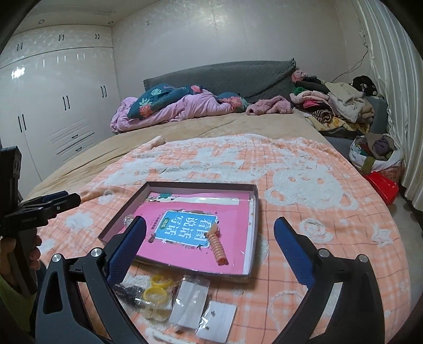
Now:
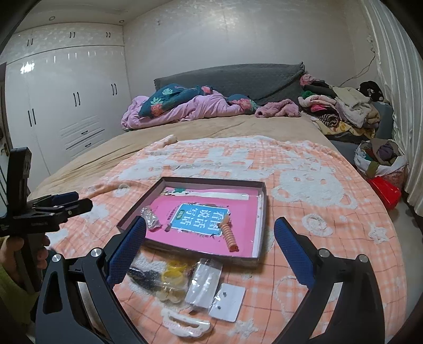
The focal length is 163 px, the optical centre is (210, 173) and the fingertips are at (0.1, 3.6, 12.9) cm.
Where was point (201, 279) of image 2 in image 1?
[185, 298]
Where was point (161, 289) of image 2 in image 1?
[145, 307]
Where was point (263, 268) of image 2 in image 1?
[256, 282]
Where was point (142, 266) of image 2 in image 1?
[125, 280]
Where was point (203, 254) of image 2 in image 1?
[187, 270]
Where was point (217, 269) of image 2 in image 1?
[204, 287]
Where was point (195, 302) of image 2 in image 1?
[181, 321]
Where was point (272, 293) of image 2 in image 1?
[266, 311]
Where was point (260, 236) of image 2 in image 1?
[252, 246]
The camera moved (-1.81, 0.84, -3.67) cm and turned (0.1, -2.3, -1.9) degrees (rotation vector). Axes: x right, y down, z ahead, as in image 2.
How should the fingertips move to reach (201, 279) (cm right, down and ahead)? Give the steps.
Match in image 1: (185, 298)
Lens distortion: too large to triangulate
Depth by eye ≈ 21.1 cm
Right of the camera ≈ -1.4 cm
Down from the camera ≈ 16.2 cm
From the fingertips = (right, down, depth) - fingertips = (-1.4, 16.2, 21.1) - (0.1, 3.6, 12.9) = (-1.5, 12.6, 8.2) cm
Would closing now pinch that exact spot? no
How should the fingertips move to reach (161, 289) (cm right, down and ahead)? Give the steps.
Match in image 1: (145, 307)
Lens distortion: too large to triangulate
Depth by eye ≈ 20.4 cm
Right of the camera ≈ -7.8 cm
Down from the camera ≈ 18.6 cm
From the fingertips = (right, down, depth) - fingertips = (-7.8, 18.6, 20.4) - (0.1, 3.6, 12.9) = (-7.9, 15.0, 7.5) cm
Would closing now pinch that exact spot? no
